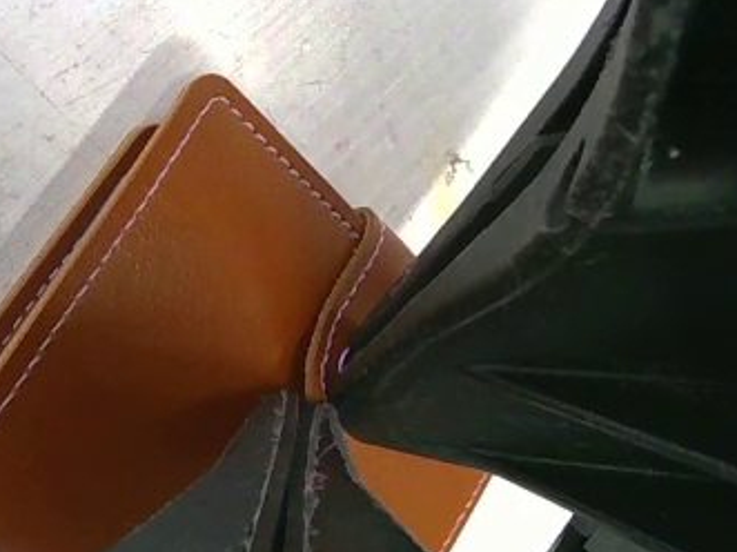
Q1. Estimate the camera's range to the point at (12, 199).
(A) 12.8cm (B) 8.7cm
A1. A

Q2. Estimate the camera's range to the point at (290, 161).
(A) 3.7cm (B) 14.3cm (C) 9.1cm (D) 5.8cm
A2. B

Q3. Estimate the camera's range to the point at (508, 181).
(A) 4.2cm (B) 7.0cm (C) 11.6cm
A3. C

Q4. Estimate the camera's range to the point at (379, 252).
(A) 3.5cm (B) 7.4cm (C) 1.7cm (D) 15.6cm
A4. D

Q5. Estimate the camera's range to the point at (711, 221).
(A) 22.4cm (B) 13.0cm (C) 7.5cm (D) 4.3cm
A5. C

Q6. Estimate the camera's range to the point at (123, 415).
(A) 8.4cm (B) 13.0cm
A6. B

